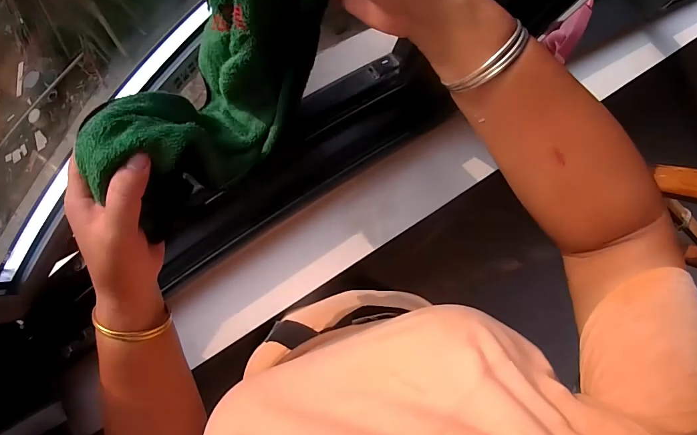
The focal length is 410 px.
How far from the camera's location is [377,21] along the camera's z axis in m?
0.235

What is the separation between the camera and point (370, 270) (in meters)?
2.358

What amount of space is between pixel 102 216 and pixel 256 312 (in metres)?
0.302

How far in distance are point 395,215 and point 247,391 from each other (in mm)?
317

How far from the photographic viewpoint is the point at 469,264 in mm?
2342

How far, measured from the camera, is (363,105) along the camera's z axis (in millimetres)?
461

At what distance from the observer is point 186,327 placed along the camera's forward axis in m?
0.467

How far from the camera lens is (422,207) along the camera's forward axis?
536 millimetres

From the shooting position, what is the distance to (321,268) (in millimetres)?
506

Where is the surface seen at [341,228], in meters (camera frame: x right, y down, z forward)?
(-0.008, 0.014, 0.514)

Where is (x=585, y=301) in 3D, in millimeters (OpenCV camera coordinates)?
(178, 56, 264)

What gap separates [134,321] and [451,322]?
8.65 inches

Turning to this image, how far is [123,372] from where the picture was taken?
259mm

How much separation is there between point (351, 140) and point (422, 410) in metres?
0.332

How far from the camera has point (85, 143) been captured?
214 millimetres

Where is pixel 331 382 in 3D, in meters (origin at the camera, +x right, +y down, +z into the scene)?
(-0.011, 0.108, 0.254)
